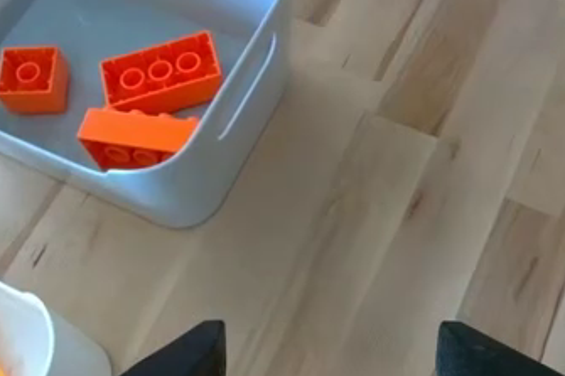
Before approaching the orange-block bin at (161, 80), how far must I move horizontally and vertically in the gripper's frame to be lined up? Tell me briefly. Move 8.1 centimetres to the left and 4.4 centimetres up.
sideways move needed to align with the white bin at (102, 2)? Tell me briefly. Something like 13.0 centimetres to the left.
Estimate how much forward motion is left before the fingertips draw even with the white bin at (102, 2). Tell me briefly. Around 27.9 centimetres forward.
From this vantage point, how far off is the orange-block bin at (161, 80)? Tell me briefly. Approximately 29.5 centimetres.
